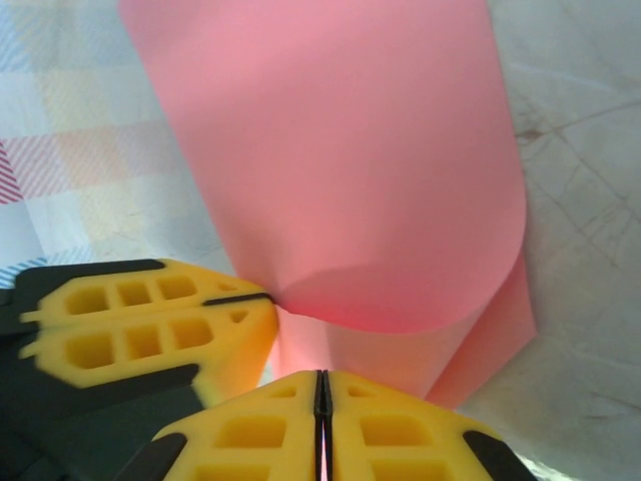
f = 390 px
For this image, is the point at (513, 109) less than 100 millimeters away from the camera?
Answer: Yep.
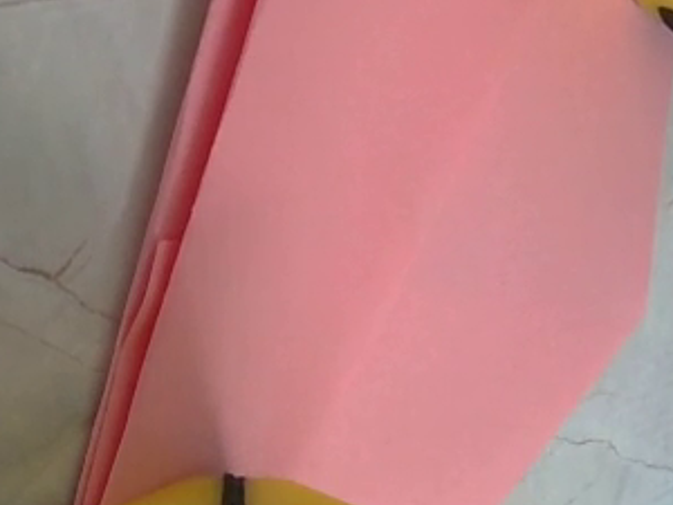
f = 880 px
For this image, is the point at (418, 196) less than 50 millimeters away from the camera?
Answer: Nope.
